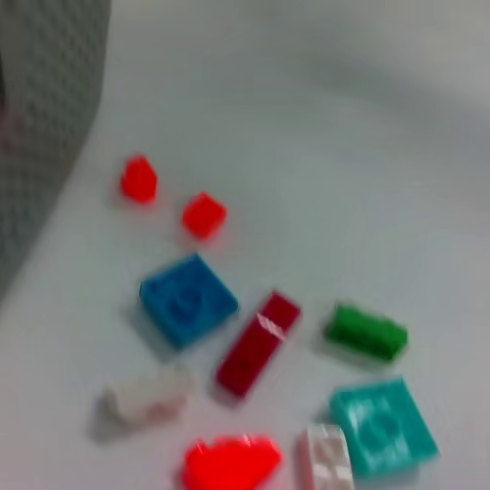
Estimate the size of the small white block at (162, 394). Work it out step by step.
Actual size: about 3.1 cm
Opposite edges: (113, 412), (192, 384)
Apparent size = sqrt((192 - 113)^2 + (412 - 384)^2) = 84 px
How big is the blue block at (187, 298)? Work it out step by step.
Actual size: about 3.4 cm
Opposite edges: (155, 321), (218, 277)
Apparent size = sqrt((218 - 155)^2 + (321 - 277)^2) = 77 px
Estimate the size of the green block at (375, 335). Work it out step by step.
Actual size: about 3.2 cm
Opposite edges: (331, 319), (404, 346)
Apparent size = sqrt((404 - 331)^2 + (346 - 319)^2) = 78 px
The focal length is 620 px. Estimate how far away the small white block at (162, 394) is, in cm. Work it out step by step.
Distance = focal length * actual size / apparent size = 620 * 3.1 / 84 = 22.9 cm
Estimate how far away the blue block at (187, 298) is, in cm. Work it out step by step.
Distance = focal length * actual size / apparent size = 620 * 3.4 / 77 = 27.4 cm
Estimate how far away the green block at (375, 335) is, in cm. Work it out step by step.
Distance = focal length * actual size / apparent size = 620 * 3.2 / 78 = 25.4 cm
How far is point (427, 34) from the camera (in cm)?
45.6
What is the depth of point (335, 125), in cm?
37.2
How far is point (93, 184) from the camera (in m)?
0.31
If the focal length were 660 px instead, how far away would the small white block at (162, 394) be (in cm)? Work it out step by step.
Distance = focal length * actual size / apparent size = 660 * 3.1 / 84 = 24.4 cm
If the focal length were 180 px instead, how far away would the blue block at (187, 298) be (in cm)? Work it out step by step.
Distance = focal length * actual size / apparent size = 180 * 3.4 / 77 = 7.9 cm
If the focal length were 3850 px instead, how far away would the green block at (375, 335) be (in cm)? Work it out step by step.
Distance = focal length * actual size / apparent size = 3850 * 3.2 / 78 = 157.9 cm
